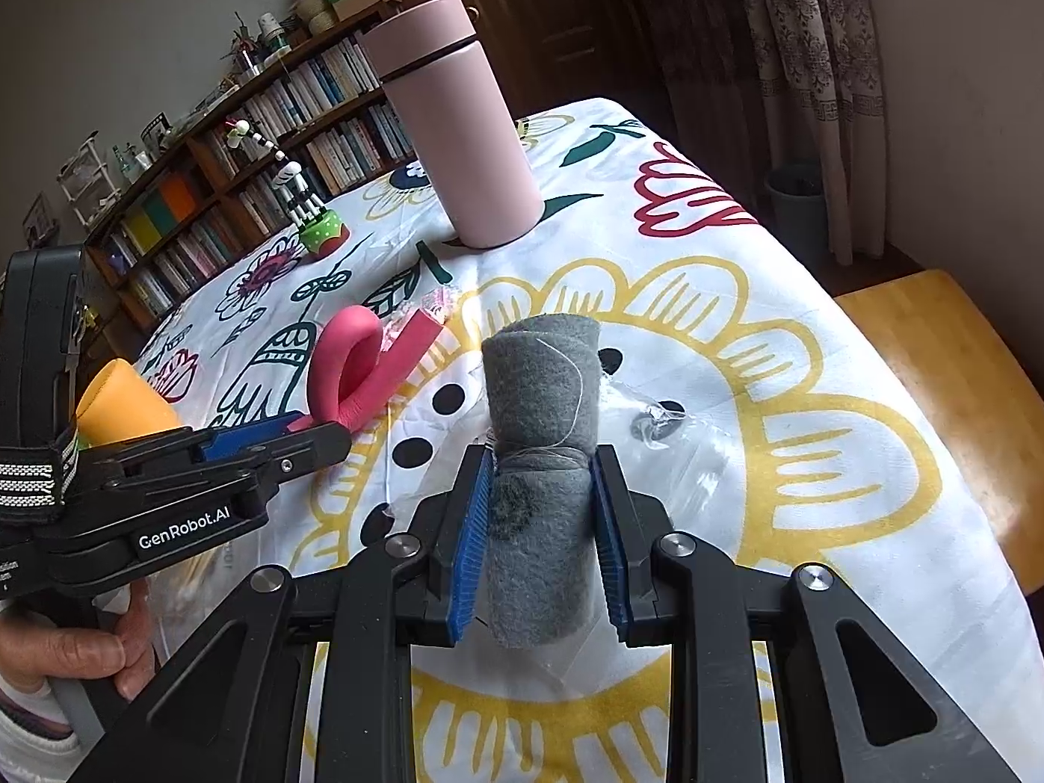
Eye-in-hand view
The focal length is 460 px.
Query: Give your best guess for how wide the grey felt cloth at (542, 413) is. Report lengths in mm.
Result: Around 24 mm across.
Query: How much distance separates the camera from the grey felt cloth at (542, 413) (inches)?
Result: Close to 4.4 in.
